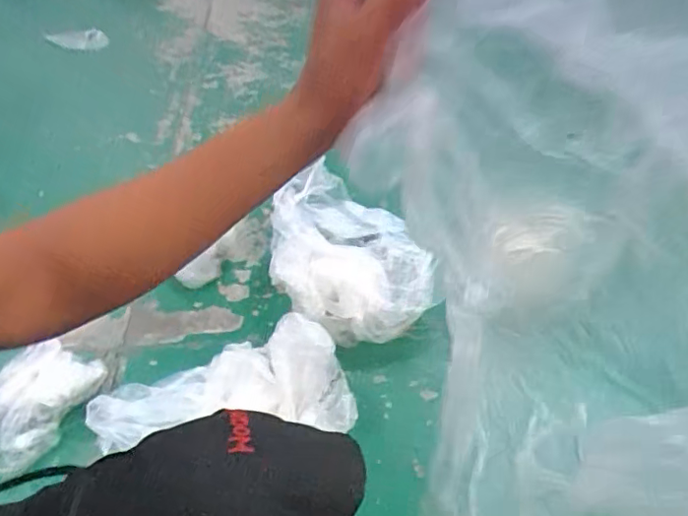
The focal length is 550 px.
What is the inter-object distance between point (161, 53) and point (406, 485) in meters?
1.661

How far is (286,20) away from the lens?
2.045 m

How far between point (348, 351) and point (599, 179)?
566mm

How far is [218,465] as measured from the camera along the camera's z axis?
1.127 feet

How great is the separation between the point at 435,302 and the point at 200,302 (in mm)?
431

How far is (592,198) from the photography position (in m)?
0.463

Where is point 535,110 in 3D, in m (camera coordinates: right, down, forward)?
(0.135, -0.104, 0.388)

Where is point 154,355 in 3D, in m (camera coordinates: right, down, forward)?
(-0.326, 0.168, 0.947)

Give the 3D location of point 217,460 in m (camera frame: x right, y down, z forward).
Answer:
(-0.079, 0.126, 0.344)

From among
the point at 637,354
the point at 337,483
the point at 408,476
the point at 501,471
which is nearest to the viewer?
the point at 337,483

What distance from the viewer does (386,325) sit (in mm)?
918

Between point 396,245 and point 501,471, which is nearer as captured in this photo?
point 501,471

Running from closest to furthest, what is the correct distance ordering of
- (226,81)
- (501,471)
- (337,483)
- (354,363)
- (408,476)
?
(337,483) → (501,471) → (408,476) → (354,363) → (226,81)

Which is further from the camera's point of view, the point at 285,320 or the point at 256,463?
the point at 285,320

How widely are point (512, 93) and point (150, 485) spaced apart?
34.0 cm

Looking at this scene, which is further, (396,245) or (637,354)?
(396,245)

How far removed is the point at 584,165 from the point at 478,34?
0.178 meters

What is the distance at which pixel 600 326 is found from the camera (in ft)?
2.068

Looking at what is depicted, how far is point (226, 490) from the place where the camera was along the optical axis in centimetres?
34.1

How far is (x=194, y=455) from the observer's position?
0.343 metres

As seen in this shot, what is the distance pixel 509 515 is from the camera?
17.96 inches

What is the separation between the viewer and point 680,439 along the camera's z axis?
26.3cm

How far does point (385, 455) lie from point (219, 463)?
506mm
